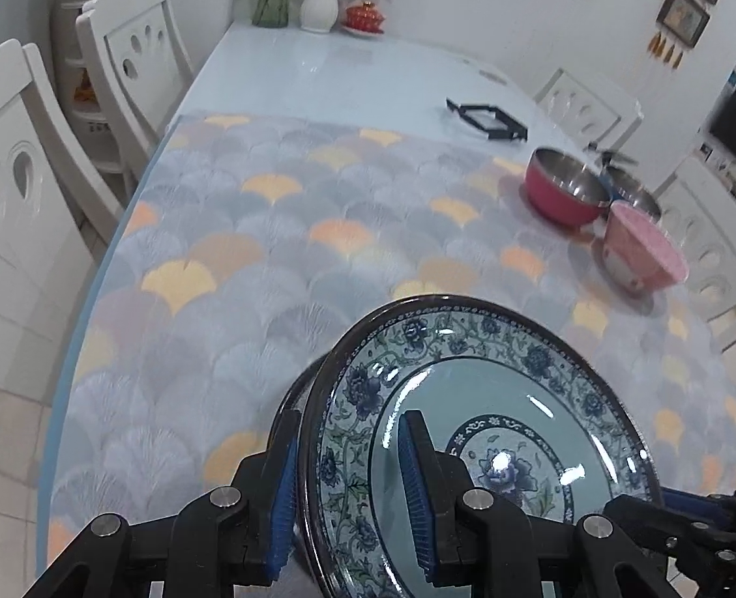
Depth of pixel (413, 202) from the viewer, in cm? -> About 40.6cm
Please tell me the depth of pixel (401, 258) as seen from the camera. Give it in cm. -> About 34.6cm
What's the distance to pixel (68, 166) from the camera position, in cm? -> About 35.3cm
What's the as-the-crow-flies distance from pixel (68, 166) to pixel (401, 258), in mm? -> About 396mm
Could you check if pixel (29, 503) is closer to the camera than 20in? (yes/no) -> Yes
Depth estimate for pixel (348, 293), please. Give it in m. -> About 0.305m
